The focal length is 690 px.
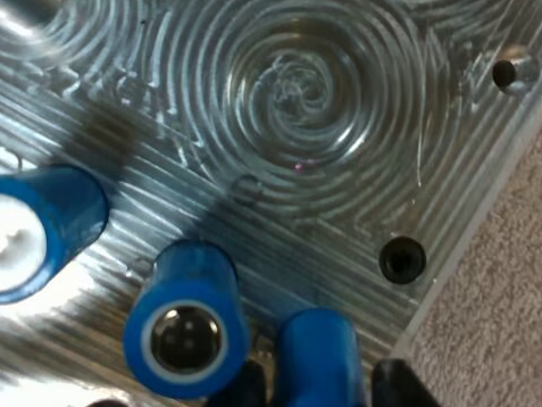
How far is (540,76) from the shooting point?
0.15 meters

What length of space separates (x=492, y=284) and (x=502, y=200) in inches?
1.03

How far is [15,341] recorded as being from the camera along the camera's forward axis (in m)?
0.14

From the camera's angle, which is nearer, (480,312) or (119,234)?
(119,234)

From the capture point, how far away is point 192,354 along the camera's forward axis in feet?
0.34

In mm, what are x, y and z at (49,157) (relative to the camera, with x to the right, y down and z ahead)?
(-44, -9, 140)

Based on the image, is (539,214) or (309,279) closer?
(309,279)

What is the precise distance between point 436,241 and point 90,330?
0.08 meters

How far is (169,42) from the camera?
14.1 centimetres

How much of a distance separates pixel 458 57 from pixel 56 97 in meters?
0.09

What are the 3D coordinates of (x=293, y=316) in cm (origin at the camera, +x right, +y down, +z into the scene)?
(0.5, 2.4, 14.8)

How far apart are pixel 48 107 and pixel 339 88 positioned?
6.0 centimetres

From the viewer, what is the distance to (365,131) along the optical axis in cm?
14.9

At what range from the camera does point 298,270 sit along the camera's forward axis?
149 mm

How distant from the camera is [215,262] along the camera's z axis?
13.0 cm

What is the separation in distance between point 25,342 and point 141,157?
0.04m

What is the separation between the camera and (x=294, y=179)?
148mm

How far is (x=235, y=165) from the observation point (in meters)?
0.15

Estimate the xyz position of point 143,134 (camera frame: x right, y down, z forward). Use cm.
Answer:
(-2.6, -1.4, 14.2)
